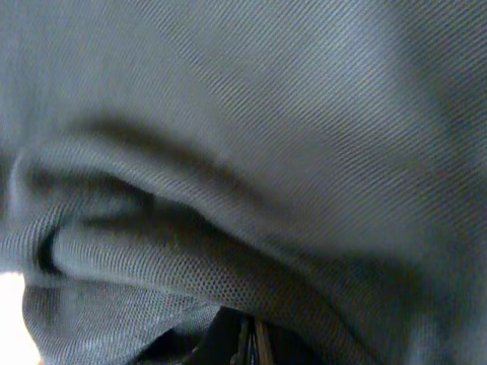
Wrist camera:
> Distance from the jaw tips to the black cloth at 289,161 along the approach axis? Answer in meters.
0.017 meters
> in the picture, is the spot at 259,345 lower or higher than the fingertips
lower
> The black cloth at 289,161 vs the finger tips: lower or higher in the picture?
higher
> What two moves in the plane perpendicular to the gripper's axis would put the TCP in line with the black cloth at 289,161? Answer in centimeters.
1.1 centimeters right, 3.7 centimeters up
